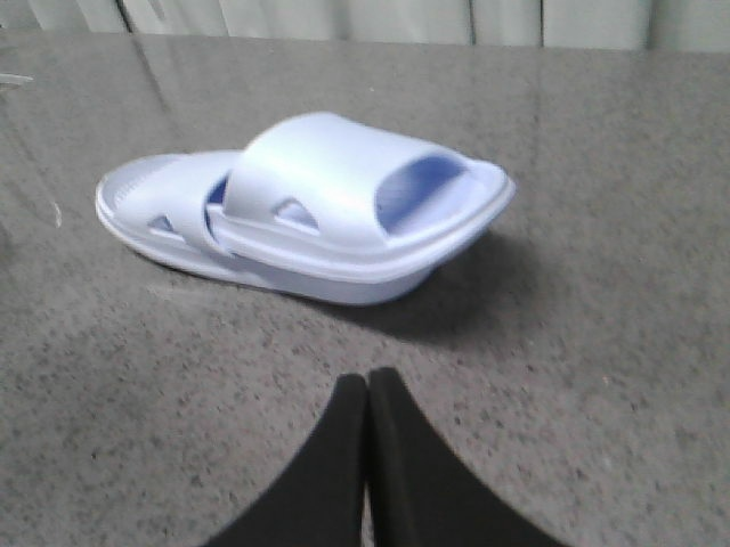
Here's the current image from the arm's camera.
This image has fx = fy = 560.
Operator: For point (199, 267) and point (131, 517), how much farther from the camera is the first in cm? A rough figure will do.
Robot: 12
Operator: Estimate the distance from the camera to point (497, 37). Measure in cm. A rough figure will do.
Robot: 58
Operator: If I drew a straight line from point (73, 345) to point (497, 37), how long would it be in cm? A rough figure will do.
Robot: 48
Operator: which of point (73, 345) and point (311, 460) does the camera see from farther away
Robot: point (73, 345)
